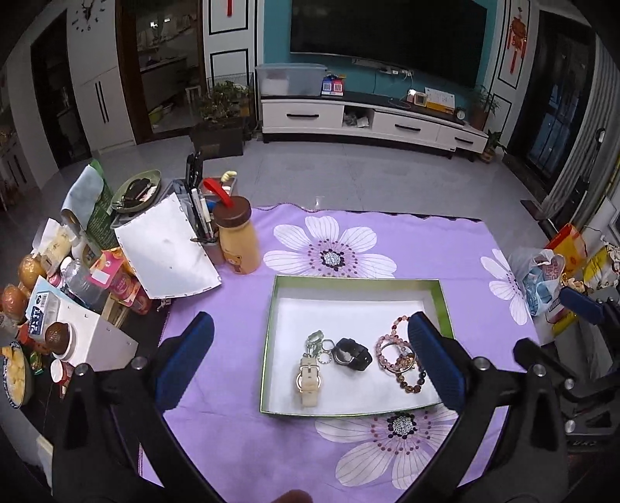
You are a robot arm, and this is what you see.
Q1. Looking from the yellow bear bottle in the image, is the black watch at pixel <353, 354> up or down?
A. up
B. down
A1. B.

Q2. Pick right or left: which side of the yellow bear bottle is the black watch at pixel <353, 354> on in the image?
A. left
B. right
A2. B.

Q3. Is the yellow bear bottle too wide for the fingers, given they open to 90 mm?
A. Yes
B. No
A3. B.

